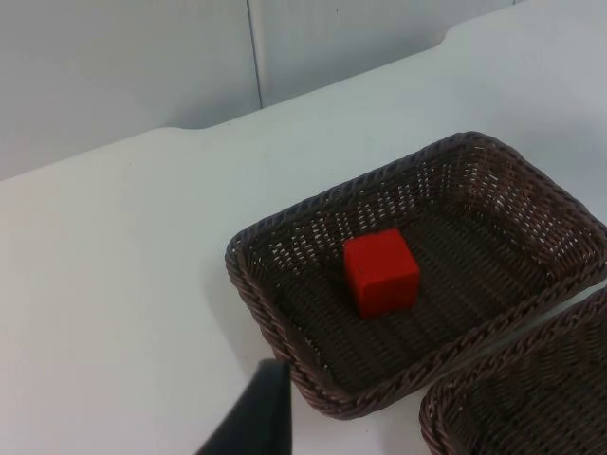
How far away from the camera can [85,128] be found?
0.65 meters

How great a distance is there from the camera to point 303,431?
459 millimetres

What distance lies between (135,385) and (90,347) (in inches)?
2.32

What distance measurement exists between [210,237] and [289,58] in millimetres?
272

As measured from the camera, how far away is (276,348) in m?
0.43

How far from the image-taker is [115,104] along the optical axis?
0.65 metres

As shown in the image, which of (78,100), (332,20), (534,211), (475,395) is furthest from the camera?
(332,20)

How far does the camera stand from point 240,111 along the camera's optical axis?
744mm

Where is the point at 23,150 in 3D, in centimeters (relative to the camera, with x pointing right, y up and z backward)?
(-30.7, 9.6, -63.6)

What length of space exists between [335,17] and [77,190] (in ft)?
1.20

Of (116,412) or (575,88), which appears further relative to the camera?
(575,88)

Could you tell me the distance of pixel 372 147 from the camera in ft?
2.19

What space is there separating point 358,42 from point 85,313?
0.48m

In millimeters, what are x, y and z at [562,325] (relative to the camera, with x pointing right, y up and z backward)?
(193, -66, -442)

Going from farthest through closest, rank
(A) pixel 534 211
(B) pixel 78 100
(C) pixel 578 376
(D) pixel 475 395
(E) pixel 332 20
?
(E) pixel 332 20
(B) pixel 78 100
(A) pixel 534 211
(C) pixel 578 376
(D) pixel 475 395

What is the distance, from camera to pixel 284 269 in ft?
1.74

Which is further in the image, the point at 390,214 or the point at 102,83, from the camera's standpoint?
the point at 102,83

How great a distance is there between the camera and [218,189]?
632 millimetres

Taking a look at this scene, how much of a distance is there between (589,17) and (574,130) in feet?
0.84

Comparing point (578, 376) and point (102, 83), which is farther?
point (102, 83)

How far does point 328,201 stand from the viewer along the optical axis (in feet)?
1.71

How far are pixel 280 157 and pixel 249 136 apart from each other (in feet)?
0.17

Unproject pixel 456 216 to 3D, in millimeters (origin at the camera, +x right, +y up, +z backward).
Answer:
(148, 22, -578)
